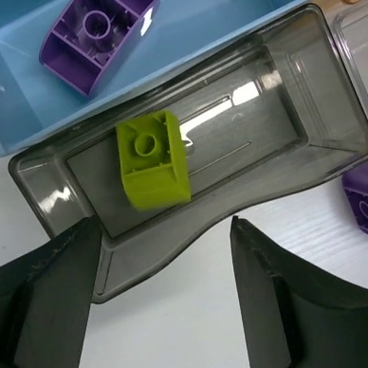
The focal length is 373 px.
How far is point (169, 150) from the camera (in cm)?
20.8
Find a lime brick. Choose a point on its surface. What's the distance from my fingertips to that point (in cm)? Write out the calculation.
Where the fingertips would meet: at (164, 225), depth ≈ 14.9 cm
Lime brick: at (151, 160), depth ≈ 21.0 cm
Forward = object depth − fingertip depth = 21.0 − 14.9 = 6.1 cm
Right of the fingertips ≈ -1.0 cm
Down from the fingertips ≈ -2.9 cm
Total distance = √(forward² + right² + down²) = √(6.1² + (-1.0)² + (-2.9)²) = 6.8 cm
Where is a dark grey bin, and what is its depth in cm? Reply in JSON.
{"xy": [320, 93], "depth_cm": 20.5}
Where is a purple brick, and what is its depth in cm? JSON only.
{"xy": [99, 27], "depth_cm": 19.0}
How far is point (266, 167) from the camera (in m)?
0.242
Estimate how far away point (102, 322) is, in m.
0.246
